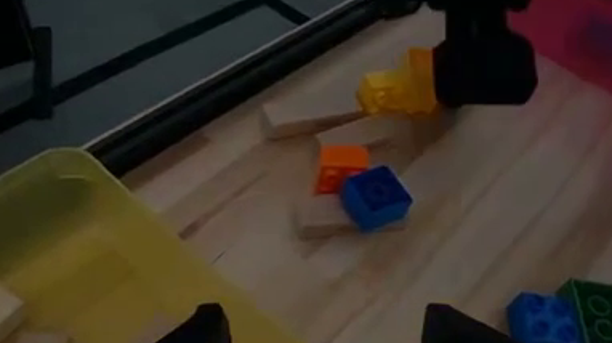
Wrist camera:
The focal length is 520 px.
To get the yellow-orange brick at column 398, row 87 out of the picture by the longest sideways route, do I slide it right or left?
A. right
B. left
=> B.
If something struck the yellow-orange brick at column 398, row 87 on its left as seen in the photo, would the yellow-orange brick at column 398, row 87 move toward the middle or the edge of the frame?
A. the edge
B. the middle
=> A.
